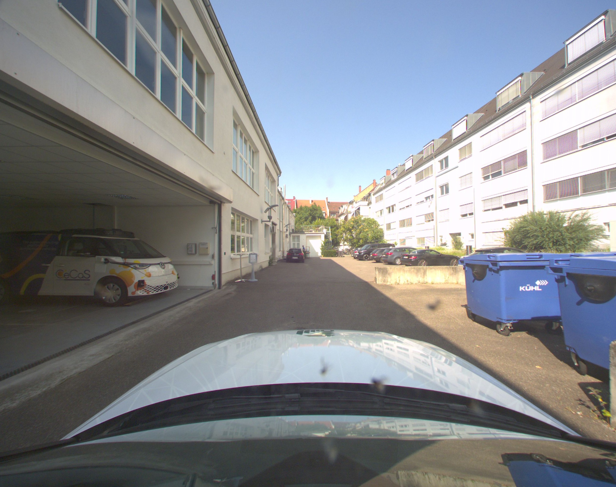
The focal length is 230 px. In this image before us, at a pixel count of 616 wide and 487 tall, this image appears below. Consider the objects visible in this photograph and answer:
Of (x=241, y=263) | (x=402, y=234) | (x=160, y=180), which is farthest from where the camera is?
(x=402, y=234)

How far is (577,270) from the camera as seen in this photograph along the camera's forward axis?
2.50 metres

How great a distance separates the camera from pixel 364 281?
373 inches

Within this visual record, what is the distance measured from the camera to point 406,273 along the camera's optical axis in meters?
8.93

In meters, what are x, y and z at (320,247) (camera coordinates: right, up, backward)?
(1.34, -0.90, -38.59)

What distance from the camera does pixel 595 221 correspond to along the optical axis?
1392 cm

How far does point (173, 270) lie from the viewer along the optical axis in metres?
7.57

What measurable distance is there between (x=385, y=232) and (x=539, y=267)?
42.6 metres

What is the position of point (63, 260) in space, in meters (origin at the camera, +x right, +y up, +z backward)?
(-6.38, -0.47, -5.91)

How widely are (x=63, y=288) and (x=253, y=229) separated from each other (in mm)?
9138

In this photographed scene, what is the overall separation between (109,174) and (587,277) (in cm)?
801

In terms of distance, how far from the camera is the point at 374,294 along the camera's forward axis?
7256 mm

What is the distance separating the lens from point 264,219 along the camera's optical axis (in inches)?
638

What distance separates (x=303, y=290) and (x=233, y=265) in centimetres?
371

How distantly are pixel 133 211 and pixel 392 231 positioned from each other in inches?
1548

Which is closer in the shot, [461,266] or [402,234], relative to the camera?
[461,266]

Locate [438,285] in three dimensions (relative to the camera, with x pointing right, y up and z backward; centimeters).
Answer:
(464, -159, -848)

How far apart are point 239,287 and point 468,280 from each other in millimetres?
6965

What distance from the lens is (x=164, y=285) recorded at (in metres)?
6.86

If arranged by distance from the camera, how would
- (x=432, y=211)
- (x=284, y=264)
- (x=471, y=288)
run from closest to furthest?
(x=471, y=288), (x=284, y=264), (x=432, y=211)

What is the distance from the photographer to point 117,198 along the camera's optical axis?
298 inches

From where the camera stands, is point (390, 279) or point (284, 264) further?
point (284, 264)

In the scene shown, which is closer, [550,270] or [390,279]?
[550,270]
